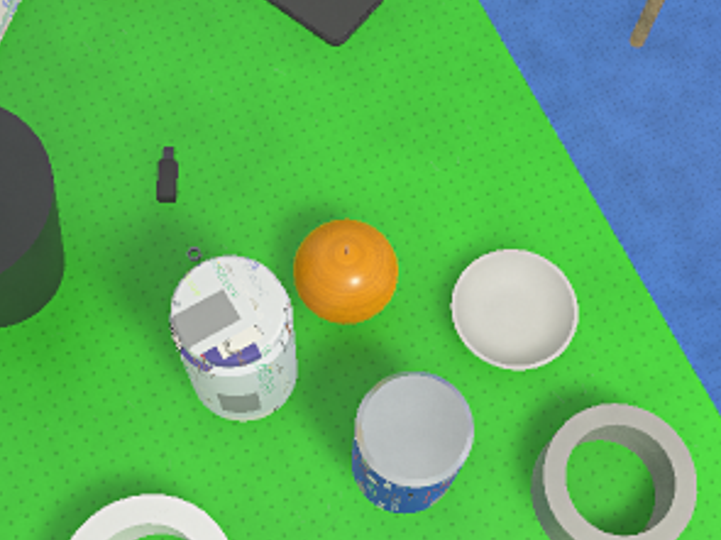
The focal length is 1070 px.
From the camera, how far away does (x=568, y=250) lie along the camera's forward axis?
826mm

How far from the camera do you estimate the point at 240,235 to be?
2.696 feet

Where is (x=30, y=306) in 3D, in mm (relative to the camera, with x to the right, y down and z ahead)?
(-232, 26, 770)

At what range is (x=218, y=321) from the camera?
649mm

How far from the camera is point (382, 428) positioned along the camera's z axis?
65.7 cm

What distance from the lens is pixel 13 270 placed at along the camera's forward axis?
682 millimetres

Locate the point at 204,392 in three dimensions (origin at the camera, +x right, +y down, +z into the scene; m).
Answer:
(-0.104, 0.082, 0.717)

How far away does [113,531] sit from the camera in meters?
0.690

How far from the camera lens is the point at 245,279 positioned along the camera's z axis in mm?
659

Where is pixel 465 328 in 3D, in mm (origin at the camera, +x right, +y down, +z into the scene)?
(78, 43, 786)

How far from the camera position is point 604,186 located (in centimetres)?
185.1

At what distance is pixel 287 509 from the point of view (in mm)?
745
